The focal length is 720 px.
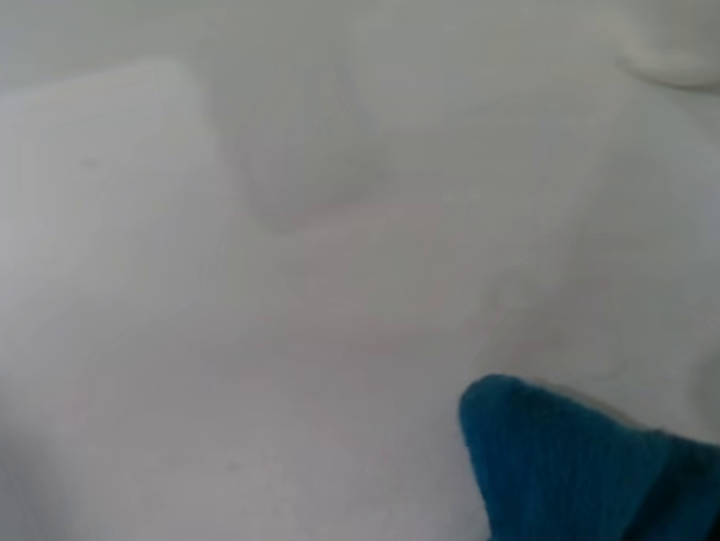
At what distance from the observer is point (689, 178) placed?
0.22 m

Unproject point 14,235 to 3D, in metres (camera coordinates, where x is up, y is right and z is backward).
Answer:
(0.011, -0.114, -0.244)

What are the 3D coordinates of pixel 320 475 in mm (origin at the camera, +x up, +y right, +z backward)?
(-60, -12, -213)

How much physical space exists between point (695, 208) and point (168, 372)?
17.0cm

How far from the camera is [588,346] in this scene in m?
0.21

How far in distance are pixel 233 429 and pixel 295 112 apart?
10.5cm

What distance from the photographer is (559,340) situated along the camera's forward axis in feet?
0.71

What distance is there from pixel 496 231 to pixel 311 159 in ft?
0.21

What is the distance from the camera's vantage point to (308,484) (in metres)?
0.21

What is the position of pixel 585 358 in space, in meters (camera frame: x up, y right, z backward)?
(-0.026, 0.067, -0.214)

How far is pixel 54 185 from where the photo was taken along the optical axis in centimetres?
24.7

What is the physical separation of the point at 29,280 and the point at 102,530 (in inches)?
3.28

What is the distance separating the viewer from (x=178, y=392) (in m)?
0.22

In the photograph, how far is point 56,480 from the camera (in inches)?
8.71

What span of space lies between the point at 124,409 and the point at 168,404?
0.01 meters

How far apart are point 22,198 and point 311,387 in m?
0.12

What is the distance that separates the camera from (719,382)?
20.9cm

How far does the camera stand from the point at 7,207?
0.809 feet
